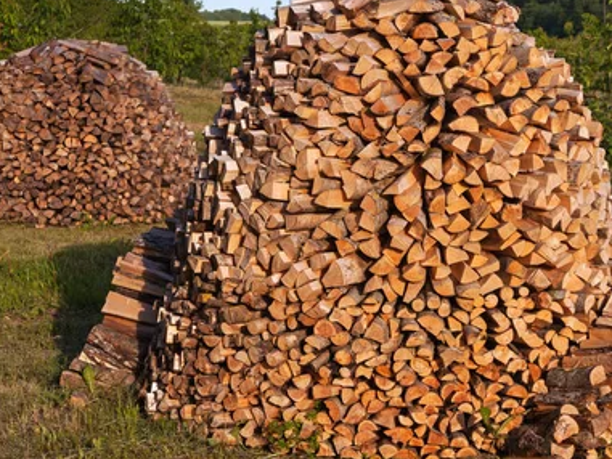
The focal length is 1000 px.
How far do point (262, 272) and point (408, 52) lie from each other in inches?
58.7

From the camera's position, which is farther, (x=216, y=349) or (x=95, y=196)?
(x=95, y=196)

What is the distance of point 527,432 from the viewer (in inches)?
210

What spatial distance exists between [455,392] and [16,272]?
538cm

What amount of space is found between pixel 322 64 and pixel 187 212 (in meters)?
1.32

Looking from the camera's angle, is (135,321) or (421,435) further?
(135,321)

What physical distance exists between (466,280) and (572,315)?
26.1 inches

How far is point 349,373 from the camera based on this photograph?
18.1 ft

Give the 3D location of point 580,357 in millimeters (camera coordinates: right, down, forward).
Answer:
(1520, 707, 5490)

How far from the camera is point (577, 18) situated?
5255 cm

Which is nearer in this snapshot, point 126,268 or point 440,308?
point 440,308

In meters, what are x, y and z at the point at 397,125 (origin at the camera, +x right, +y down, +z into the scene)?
(0.51, -0.58, 5.55)

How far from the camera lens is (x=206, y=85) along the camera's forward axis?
151 feet

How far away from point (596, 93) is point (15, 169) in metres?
7.40

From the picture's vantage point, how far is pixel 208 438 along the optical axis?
5639mm

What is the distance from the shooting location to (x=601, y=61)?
11778 millimetres

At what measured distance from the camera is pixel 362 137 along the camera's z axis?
18.5 feet

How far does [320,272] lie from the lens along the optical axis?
18.2 ft

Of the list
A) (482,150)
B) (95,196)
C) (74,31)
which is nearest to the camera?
(482,150)

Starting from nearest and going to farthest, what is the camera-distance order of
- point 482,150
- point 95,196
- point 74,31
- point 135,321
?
point 482,150 < point 135,321 < point 95,196 < point 74,31

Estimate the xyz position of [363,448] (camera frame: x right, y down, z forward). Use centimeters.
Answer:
(32, 120, 553)

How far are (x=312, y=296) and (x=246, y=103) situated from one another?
1.27m

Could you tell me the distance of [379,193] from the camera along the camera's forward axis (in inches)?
218
